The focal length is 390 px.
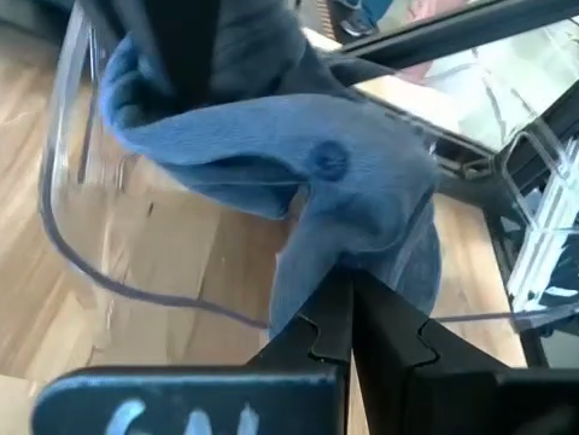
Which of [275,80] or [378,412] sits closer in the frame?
[378,412]

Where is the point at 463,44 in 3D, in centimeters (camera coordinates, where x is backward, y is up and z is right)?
(-23.6, 10.8, 10.9)

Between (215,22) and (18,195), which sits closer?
(215,22)

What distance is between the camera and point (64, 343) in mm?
172

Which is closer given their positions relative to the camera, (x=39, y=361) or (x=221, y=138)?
(x=221, y=138)

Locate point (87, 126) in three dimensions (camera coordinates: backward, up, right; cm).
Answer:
(-24.5, 5.5, -12.1)

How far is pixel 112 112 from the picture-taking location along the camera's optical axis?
101 millimetres

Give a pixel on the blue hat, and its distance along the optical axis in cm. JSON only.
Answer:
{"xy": [292, 157], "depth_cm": 10.2}

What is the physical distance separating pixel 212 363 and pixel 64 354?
0.062 metres

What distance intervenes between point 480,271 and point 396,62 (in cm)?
17.3

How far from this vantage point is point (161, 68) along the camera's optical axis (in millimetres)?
99

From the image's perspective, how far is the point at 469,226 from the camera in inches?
12.93

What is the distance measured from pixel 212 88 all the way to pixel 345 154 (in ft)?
0.139

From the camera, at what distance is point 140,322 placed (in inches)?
7.43

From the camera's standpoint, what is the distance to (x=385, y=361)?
70 mm

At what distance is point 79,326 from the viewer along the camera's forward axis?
0.178 metres

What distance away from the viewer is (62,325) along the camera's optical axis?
0.176m

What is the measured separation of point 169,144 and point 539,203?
0.990 ft
